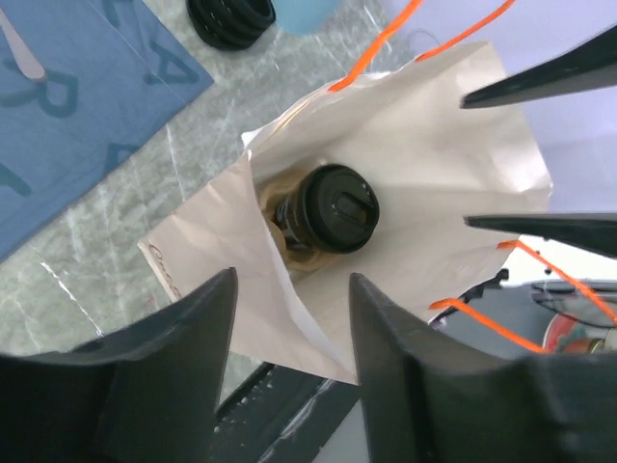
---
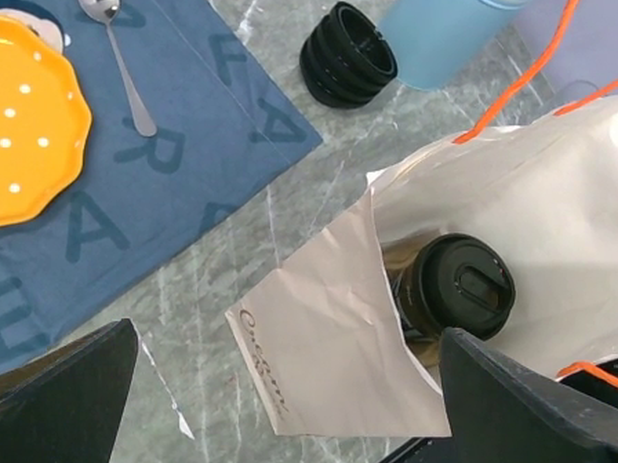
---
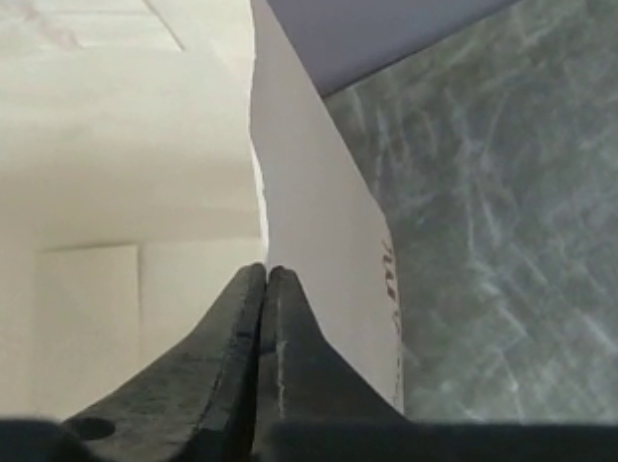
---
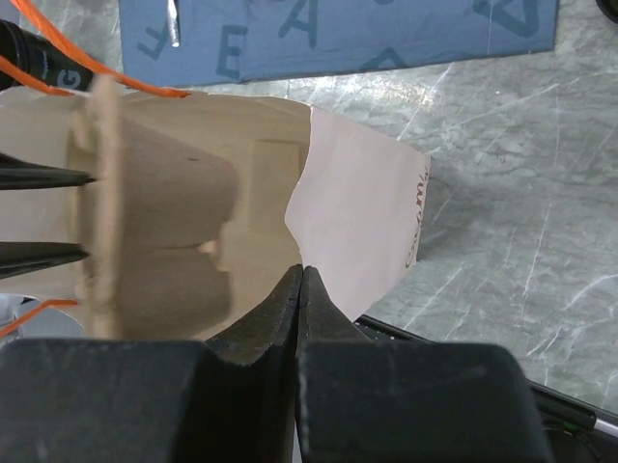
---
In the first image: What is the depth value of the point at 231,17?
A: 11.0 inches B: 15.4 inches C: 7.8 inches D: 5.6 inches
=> B
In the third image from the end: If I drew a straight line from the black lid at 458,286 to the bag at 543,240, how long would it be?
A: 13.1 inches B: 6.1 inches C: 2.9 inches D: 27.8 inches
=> C
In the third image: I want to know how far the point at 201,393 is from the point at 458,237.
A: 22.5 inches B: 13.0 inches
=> B
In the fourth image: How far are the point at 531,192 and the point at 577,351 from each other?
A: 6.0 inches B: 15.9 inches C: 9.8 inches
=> A
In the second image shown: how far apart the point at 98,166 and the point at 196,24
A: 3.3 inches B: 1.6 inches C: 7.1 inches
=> C
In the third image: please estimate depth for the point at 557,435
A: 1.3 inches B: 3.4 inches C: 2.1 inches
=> A
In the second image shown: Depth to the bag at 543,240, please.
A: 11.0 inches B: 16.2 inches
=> B
